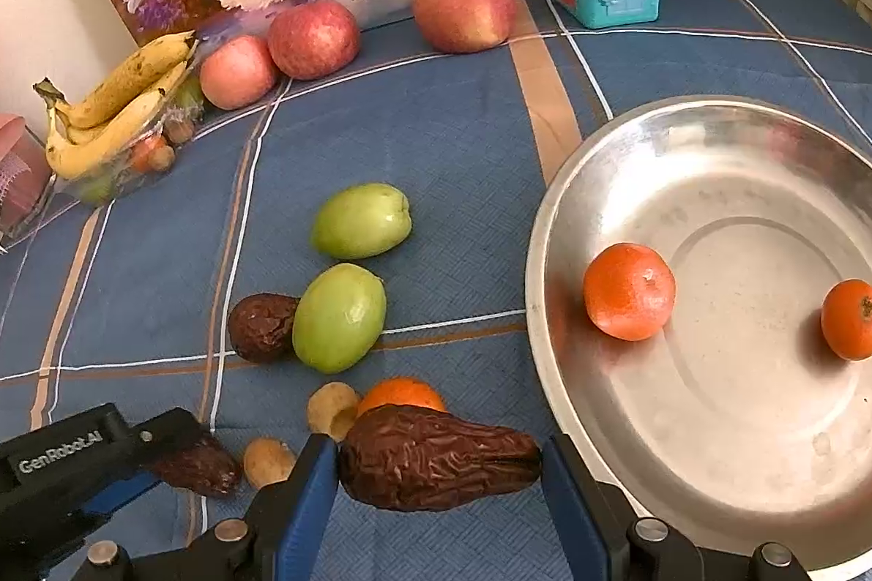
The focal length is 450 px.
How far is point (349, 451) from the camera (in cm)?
11.0
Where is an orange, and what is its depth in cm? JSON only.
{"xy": [630, 286], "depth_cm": 15.7}
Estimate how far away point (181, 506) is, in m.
0.202
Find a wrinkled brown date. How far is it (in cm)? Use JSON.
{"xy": [403, 458], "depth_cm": 10.5}
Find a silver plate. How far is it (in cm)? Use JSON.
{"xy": [736, 432], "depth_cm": 15.1}
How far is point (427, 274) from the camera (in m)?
0.217
